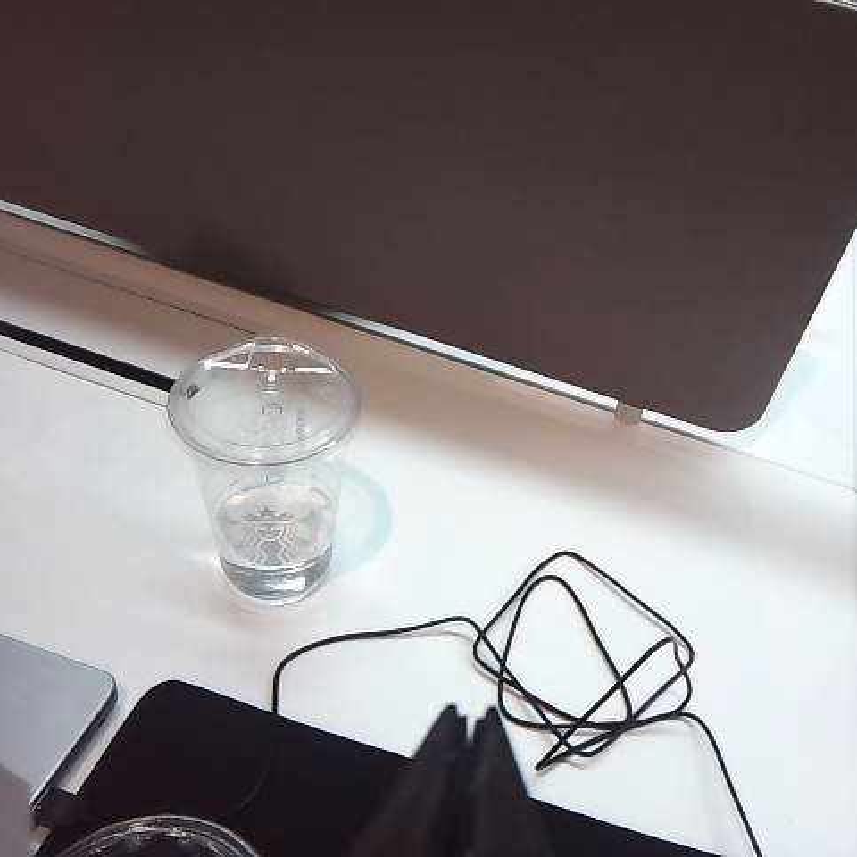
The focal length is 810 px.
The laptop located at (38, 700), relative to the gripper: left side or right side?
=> left
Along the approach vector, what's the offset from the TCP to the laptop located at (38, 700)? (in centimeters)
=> 21.4
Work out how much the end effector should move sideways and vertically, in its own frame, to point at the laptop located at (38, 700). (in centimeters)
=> left by 25.8 and down by 25.6
